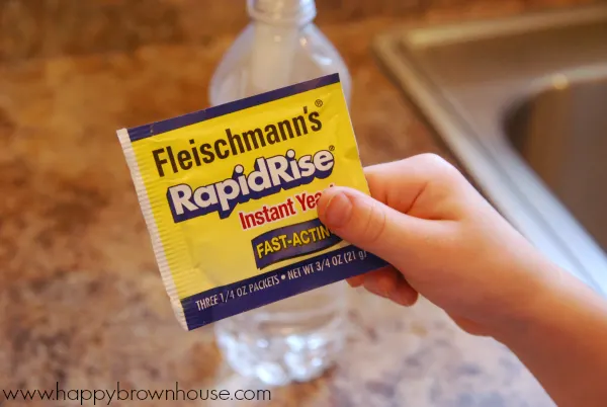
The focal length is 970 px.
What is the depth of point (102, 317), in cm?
44.7
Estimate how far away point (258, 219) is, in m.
0.350
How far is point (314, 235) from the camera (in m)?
0.356
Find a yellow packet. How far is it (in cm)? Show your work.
Pixel: (247, 197)
Endpoints: (168, 295), (340, 84)
Size in pixels = √((340 − 168)² + (295 − 84)²) = 272 px
True size ≈ 9.7 cm
Distance from the camera = focal length × true size / size in pixels = 970 × 9.7 / 272 = 34.6 cm
